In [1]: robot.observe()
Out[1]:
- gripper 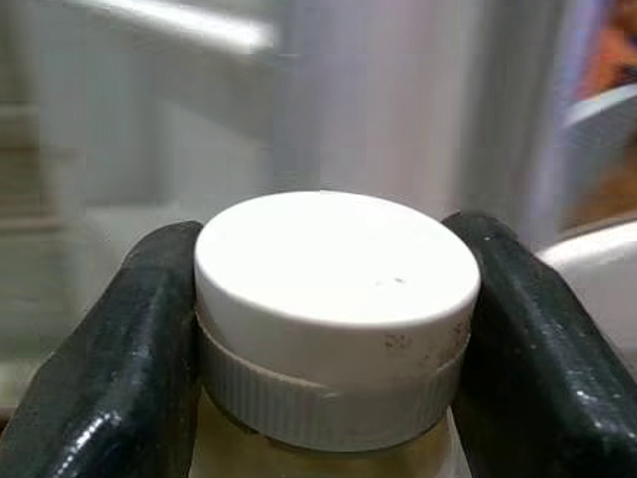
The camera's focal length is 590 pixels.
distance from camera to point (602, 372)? 6.3 cm.
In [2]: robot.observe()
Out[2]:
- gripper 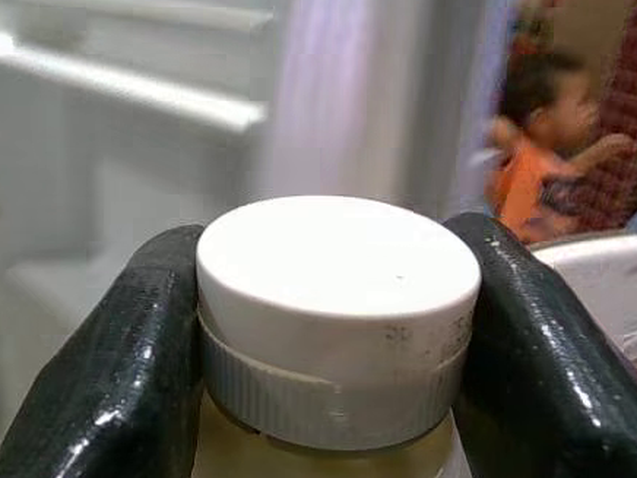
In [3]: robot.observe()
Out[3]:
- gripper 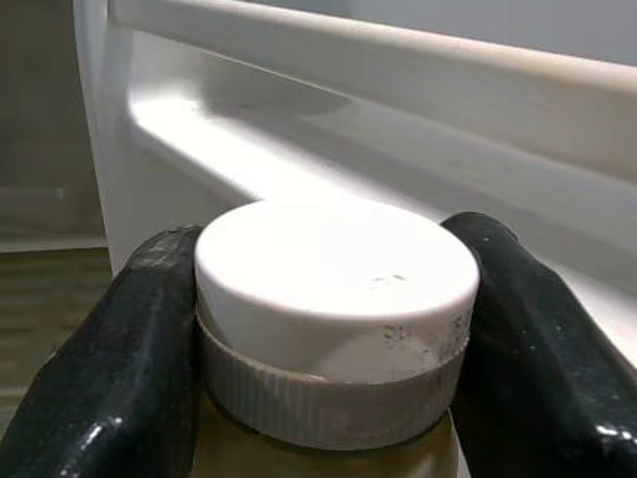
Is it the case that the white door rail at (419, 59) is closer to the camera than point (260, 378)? No.
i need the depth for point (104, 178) 24.0 cm.
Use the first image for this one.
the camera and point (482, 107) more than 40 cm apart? No.
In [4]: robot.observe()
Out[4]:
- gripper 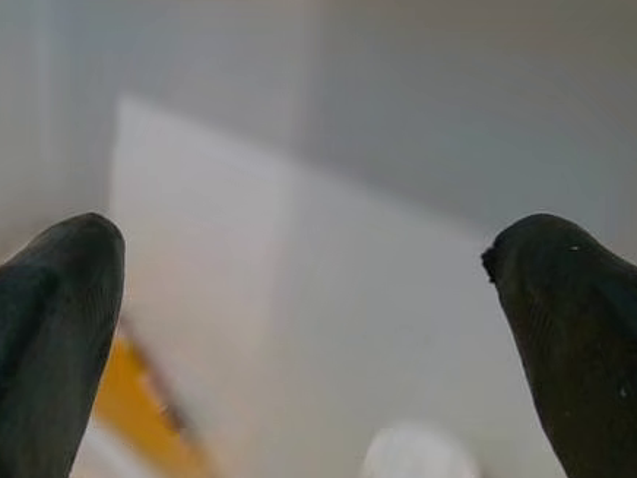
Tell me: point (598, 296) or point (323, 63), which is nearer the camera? Point (598, 296).
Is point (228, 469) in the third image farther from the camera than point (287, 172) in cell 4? No.
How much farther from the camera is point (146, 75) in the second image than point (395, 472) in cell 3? 28.7 cm.
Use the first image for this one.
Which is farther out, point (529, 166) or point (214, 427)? Point (529, 166).
